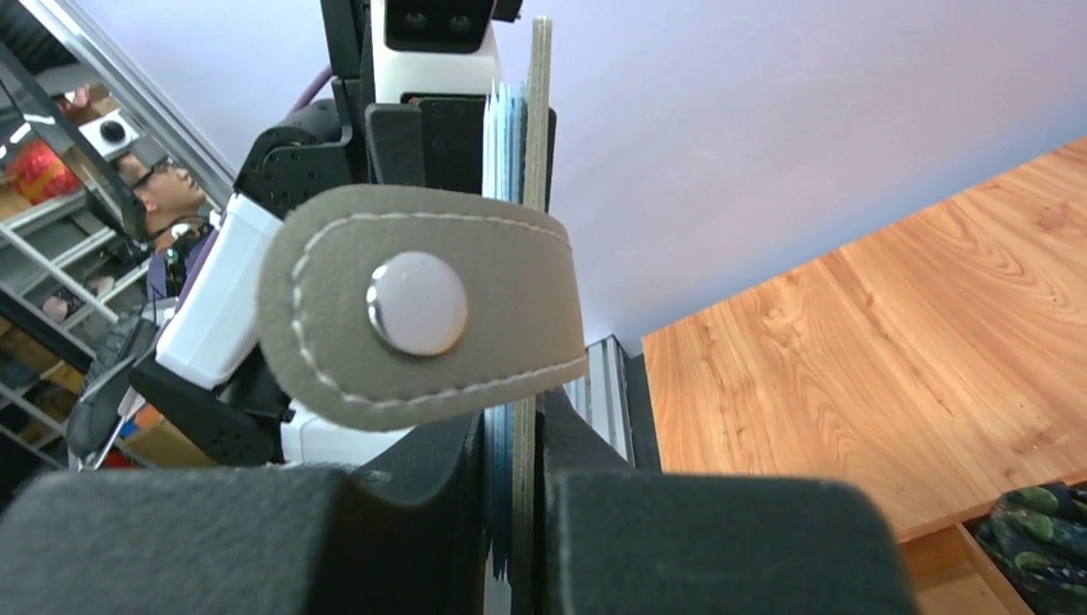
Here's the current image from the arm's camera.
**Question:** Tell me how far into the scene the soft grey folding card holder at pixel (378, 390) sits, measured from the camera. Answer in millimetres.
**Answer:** 58

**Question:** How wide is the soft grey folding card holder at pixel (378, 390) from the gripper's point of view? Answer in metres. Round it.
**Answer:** 0.03

